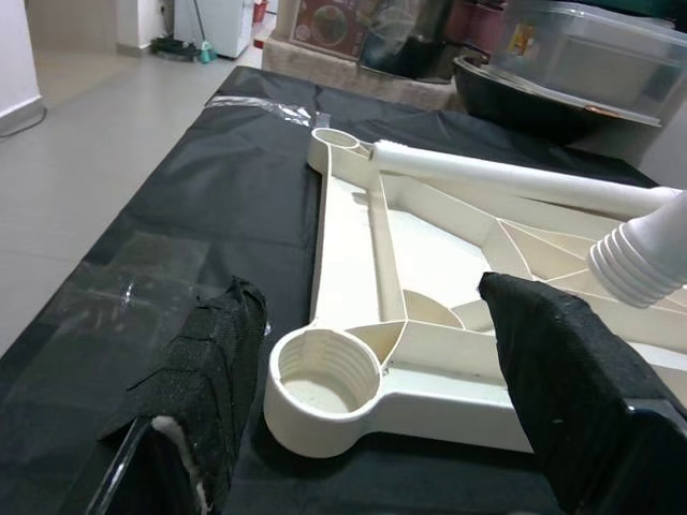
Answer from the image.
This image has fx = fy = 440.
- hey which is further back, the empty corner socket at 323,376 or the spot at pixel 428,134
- The spot at pixel 428,134 lies farther out.
